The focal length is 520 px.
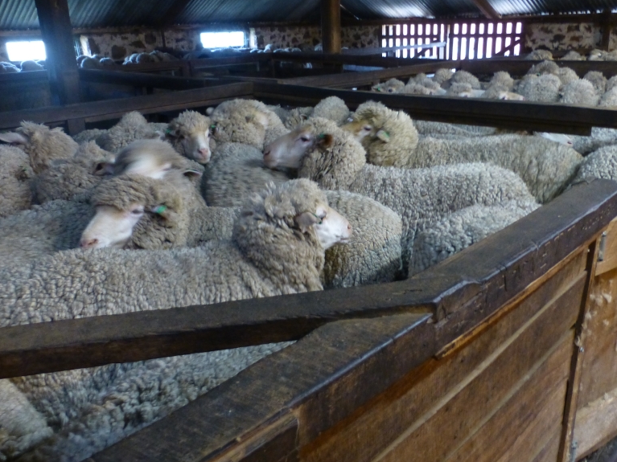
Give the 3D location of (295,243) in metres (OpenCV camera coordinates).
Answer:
(-0.04, 0.04, 1.81)

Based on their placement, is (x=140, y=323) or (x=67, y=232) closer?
(x=140, y=323)

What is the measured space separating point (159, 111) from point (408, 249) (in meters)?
2.37

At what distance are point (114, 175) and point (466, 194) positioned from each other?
152cm

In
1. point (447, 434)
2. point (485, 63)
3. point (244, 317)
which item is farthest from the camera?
point (485, 63)

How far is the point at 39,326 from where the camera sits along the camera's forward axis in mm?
832

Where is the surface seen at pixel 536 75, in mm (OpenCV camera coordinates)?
(2170, -1475, 4724)

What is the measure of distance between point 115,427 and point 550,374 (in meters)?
1.08

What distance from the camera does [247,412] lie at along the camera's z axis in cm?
62

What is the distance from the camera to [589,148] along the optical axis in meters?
2.77

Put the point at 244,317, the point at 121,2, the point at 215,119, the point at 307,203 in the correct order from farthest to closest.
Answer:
the point at 121,2
the point at 215,119
the point at 307,203
the point at 244,317

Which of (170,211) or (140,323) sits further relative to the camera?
(170,211)

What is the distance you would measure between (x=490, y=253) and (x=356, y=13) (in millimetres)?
15500

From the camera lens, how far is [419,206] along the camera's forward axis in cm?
226

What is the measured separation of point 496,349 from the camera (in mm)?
1068

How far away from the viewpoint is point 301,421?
0.65m

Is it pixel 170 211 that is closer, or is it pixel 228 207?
pixel 170 211

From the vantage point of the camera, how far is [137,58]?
10.1 meters

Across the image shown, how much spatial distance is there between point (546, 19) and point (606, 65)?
6861 millimetres

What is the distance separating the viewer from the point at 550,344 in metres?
1.31

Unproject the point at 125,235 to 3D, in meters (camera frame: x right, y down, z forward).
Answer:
(-0.68, 0.02, 1.99)

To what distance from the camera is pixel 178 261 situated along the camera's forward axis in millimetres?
1765

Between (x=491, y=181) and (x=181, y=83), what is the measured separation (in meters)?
3.43
